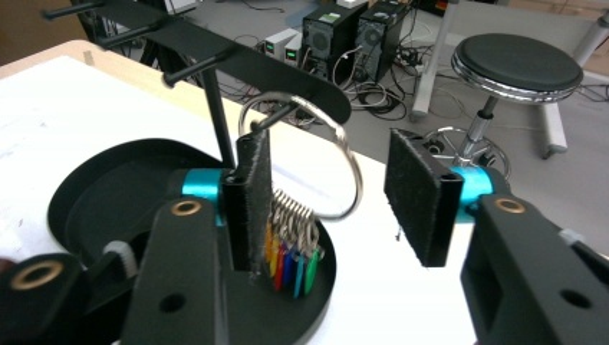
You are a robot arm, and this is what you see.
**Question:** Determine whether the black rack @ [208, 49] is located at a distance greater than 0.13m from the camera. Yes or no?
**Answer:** Yes.

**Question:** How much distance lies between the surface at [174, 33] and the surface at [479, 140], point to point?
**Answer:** 1.067m.

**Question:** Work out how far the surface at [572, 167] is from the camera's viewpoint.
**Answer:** 1.278m.

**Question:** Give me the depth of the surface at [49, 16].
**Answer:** 0.214m.

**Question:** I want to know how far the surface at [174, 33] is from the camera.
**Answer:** 0.208m.

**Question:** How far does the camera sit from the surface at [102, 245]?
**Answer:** 0.299m.

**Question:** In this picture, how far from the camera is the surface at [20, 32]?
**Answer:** 1.490m.

